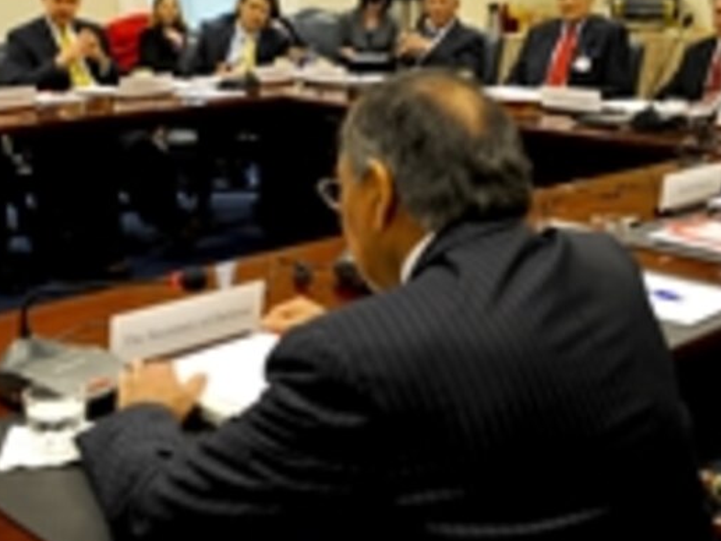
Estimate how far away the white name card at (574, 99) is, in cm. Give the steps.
Edge pixels: (539, 96), (602, 102)
Physical span ~ 24.7 cm
Span in the image = sqrt((602 - 539)**2 + (102 - 96)**2) = 63 px
Focal length ~ 1200 px
Distance from the camera = focal length * physical span / span in the image = 1200 * 24.7 / 63 = 470.5 cm
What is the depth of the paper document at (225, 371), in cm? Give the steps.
Edge pixels: (176, 372), (278, 339)
Physical span ~ 15.4 cm
Span in the image = sqrt((278 - 176)**2 + (372 - 339)**2) = 107 px
Distance from the camera = focal length * physical span / span in the image = 1200 * 15.4 / 107 = 172.7 cm
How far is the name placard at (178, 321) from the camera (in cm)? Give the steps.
Edge pixels: (108, 343), (264, 305)
Physical span ~ 24.5 cm
Span in the image = sqrt((264 - 108)**2 + (343 - 305)**2) = 161 px
Distance from the camera = focal length * physical span / span in the image = 1200 * 24.5 / 161 = 182.6 cm
